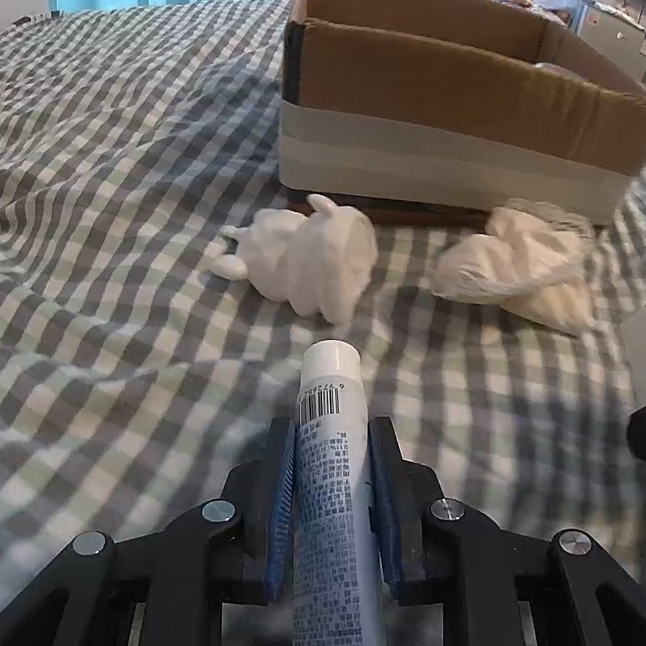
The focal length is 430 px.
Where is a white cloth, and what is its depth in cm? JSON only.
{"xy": [316, 262], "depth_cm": 17.7}
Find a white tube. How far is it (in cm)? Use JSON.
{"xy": [338, 643], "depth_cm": 6.9}
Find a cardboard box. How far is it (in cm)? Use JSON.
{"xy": [415, 93], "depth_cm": 16.4}
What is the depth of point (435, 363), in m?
0.170
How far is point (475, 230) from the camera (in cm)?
22.7
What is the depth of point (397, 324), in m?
0.184
